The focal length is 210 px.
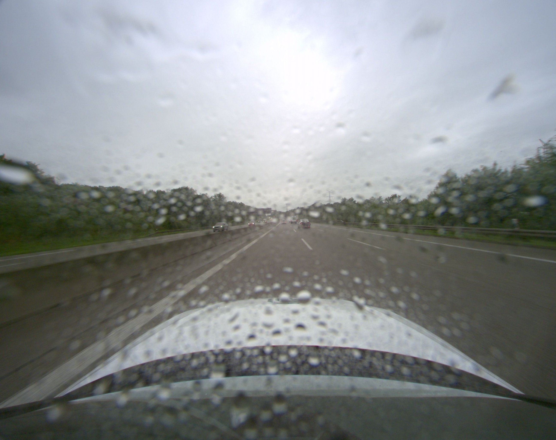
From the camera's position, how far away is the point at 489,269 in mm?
5979

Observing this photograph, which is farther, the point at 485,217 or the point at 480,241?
the point at 485,217

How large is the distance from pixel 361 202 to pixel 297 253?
54565 millimetres

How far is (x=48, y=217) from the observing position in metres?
24.4

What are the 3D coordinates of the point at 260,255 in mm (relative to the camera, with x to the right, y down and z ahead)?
(-940, 1568, 8930)

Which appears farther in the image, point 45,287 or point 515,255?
point 515,255

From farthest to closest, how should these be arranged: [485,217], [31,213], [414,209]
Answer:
[414,209], [31,213], [485,217]

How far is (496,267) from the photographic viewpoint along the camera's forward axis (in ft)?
19.9

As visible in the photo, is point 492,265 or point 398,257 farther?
point 398,257

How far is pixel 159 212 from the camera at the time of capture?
53635mm

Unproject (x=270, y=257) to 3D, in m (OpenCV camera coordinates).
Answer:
(-0.47, 1.55, 8.32)

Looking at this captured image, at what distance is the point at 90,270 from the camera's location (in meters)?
4.79

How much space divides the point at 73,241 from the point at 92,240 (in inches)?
85.3

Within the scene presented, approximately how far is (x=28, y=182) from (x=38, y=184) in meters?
4.84

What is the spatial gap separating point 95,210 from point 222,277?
42.2 meters

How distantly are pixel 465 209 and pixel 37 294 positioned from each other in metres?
25.3

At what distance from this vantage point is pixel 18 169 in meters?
30.2

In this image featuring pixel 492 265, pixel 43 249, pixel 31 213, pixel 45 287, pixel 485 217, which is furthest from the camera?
pixel 31 213

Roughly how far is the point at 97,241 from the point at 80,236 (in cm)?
452

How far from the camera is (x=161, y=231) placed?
4388 cm

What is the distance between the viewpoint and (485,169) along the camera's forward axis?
18.1 metres

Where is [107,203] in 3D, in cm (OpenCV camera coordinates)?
(-3229, -286, 3855)

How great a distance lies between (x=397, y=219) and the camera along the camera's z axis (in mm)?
30144
